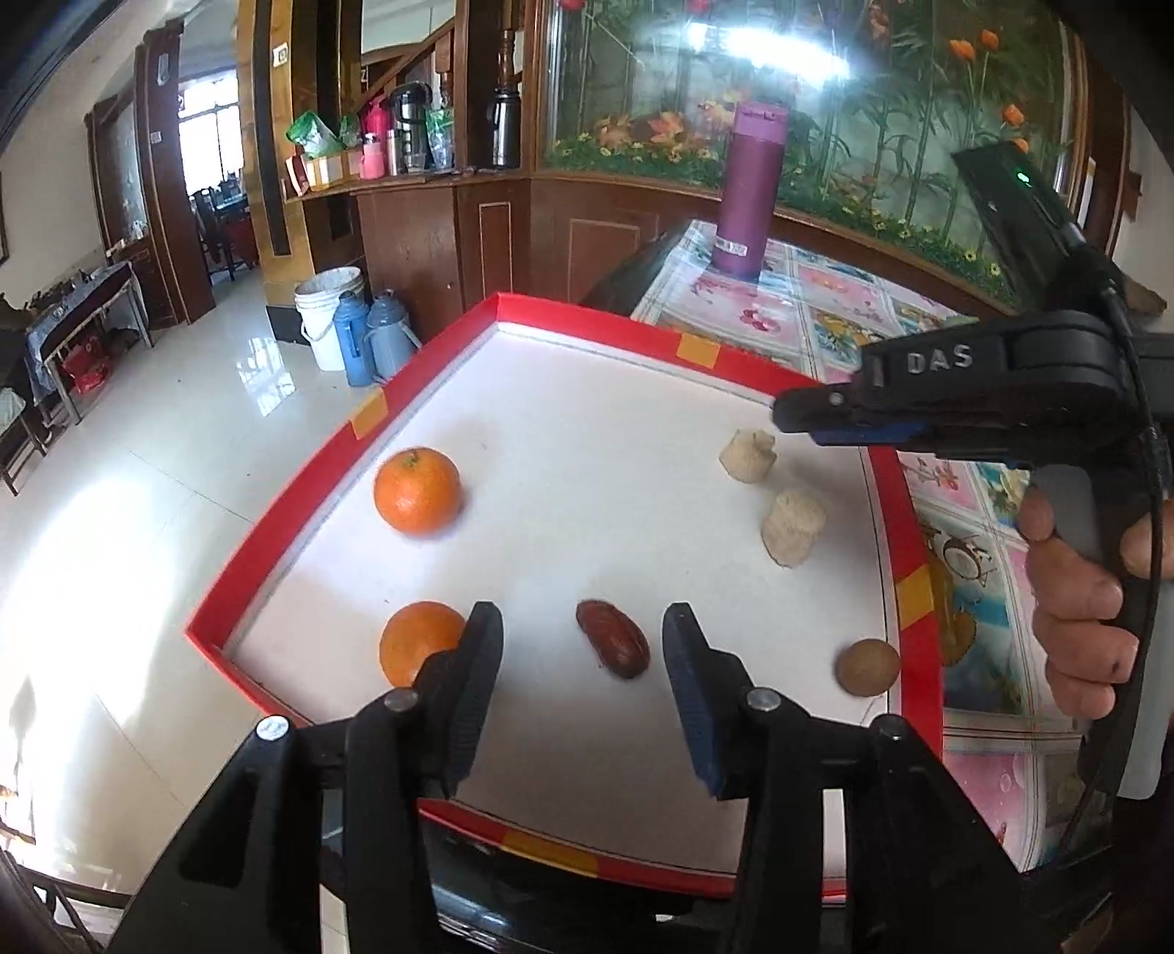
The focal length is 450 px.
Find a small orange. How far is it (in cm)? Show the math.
Pixel: (417, 485)
Edge pixels: (411, 448), (423, 534)
Apparent size = sqrt((423 - 411)**2 + (534 - 448)**2) = 87 px
Actual size ~ 3.2 cm
Depth = focal length * actual size / apparent size = 450 * 3.2 / 87 = 16.6 cm
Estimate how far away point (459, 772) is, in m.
0.069
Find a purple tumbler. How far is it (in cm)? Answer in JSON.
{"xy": [756, 150], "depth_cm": 34.9}
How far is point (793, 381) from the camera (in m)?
0.247
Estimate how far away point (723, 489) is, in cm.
20.7
